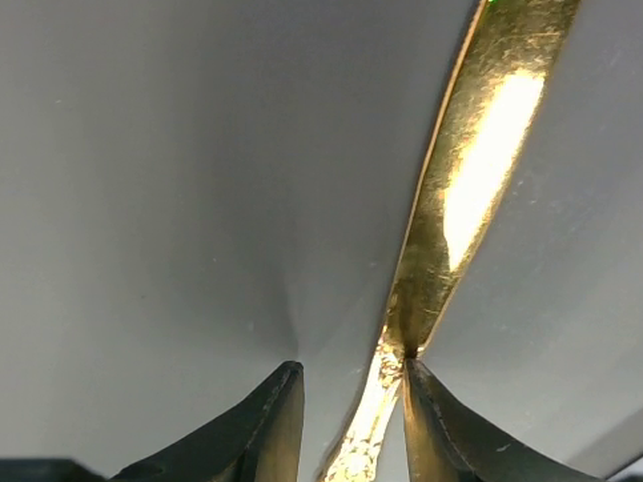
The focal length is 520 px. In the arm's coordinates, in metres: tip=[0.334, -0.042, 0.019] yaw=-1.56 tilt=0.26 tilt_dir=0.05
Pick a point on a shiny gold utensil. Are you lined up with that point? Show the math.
Shiny gold utensil: pixel (519, 24)
Going straight down, the gripper lands at: (351, 357)
Offset right in the image ≈ 0.034 m
Offset up in the image ≈ 0.088 m
Image right, in the arm's axes = (cos(yaw), sin(yaw)) = (cos(-1.56), sin(-1.56)) = (0.011, -1.000)
Image up, in the arm's axes = (-sin(yaw), cos(yaw)) = (1.000, 0.011)
Move = offset right × image right + offset up × image up = 0.034 × (0.011, -1.000) + 0.088 × (1.000, 0.011) = (0.088, -0.033) m
Target = tip + move = (0.334, -0.042) + (0.088, -0.033) = (0.422, -0.075) m
Distance to move = √(0.088² + (-0.033)²) = 0.094 m
Lined up (within 0.02 m)? 0.094 ≥ 0.02, so no
